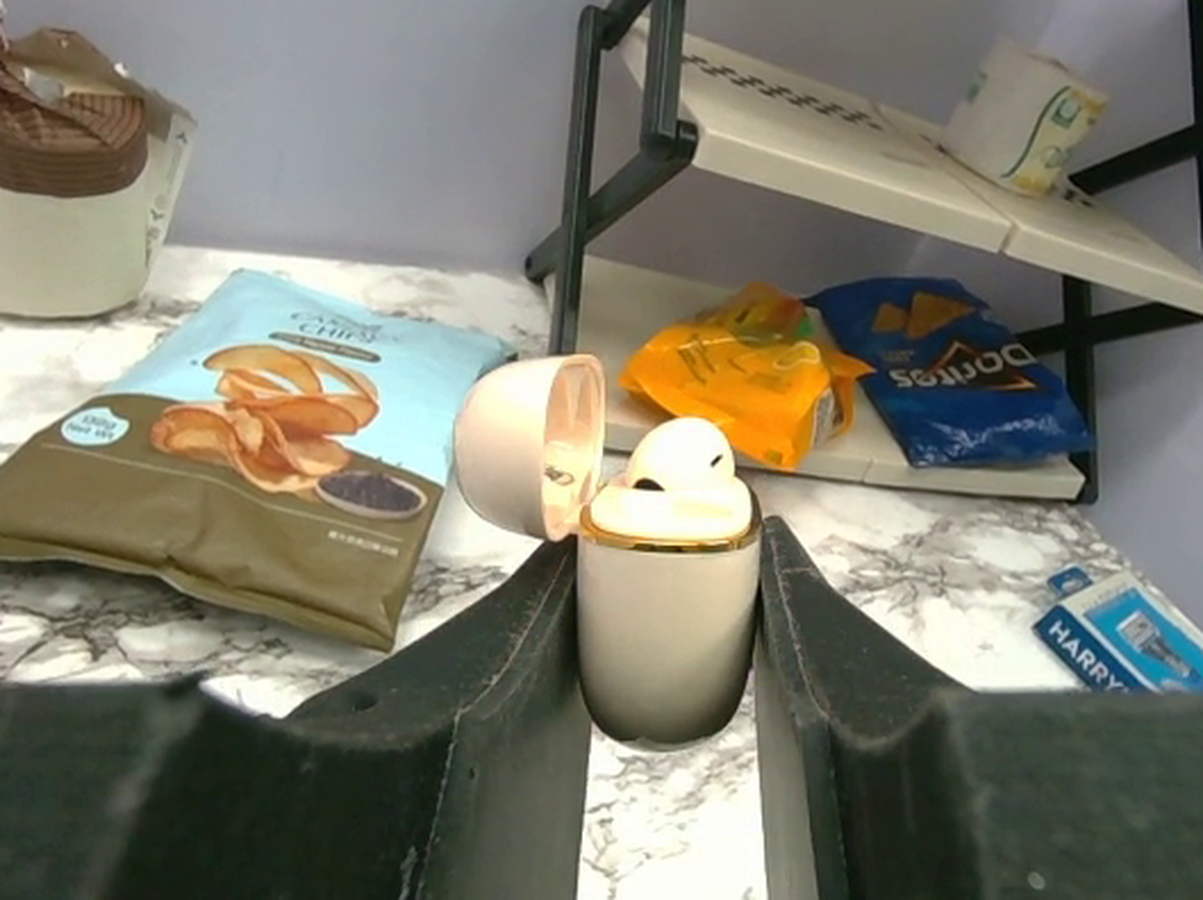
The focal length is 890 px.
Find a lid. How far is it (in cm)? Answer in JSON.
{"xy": [531, 423], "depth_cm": 11.3}
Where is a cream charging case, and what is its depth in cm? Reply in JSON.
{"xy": [667, 567], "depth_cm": 10.2}
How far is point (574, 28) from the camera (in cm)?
65.9
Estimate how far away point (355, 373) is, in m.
0.500
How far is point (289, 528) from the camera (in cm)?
41.6
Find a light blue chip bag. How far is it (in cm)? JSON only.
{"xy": [262, 469], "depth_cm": 43.4}
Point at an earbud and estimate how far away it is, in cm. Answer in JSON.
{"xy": [687, 453], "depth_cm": 13.0}
